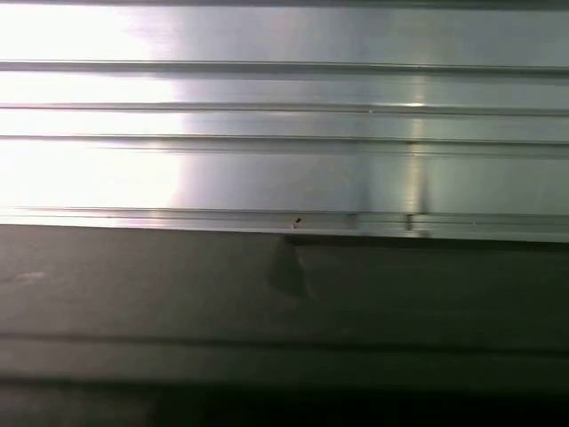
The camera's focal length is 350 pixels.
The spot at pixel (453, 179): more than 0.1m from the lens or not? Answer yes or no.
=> Yes.
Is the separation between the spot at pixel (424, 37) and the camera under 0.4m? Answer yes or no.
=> Yes.
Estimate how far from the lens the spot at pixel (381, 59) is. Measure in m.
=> 0.195
